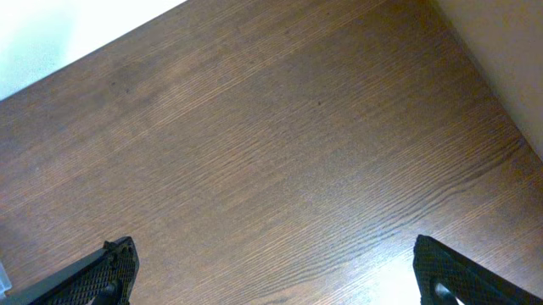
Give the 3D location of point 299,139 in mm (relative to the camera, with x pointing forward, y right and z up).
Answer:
(363, 41, 16)

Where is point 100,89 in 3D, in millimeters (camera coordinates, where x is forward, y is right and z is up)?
(383, -236, 87)

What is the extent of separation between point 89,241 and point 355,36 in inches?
17.72

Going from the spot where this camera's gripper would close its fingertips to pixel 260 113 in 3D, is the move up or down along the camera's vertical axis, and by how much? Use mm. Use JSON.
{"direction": "up", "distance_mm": 86}

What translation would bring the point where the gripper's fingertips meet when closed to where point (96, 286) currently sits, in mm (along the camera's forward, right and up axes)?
(-21, -47, -2)

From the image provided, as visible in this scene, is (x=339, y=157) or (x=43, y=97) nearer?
(x=339, y=157)

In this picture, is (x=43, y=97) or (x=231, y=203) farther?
(x=43, y=97)

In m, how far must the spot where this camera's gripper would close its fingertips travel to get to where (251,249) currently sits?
0.27

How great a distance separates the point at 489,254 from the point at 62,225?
21.44 inches

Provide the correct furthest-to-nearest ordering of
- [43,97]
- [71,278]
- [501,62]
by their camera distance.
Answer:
[43,97]
[501,62]
[71,278]

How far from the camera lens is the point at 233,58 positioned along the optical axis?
0.38 m

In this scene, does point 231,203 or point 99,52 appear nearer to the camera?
point 231,203

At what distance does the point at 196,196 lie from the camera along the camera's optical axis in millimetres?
358

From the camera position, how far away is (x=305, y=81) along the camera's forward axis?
0.37 meters

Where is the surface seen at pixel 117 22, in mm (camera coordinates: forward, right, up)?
(367, -204, 174)

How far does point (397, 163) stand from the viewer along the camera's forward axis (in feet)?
1.16

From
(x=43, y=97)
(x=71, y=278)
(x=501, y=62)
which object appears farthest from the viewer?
(x=43, y=97)

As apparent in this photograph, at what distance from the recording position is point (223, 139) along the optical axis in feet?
1.20

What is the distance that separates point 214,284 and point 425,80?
15.06 inches

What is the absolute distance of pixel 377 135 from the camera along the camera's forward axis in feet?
1.18

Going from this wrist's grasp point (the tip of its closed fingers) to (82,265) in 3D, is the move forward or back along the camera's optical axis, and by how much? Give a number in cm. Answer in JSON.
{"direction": "back", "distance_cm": 2.3}

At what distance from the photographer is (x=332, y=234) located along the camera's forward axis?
1.131 ft

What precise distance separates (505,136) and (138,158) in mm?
481

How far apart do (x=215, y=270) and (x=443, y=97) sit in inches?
14.67

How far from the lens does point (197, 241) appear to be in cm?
35.0

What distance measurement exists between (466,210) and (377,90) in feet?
0.62

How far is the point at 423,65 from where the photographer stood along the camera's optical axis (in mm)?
370
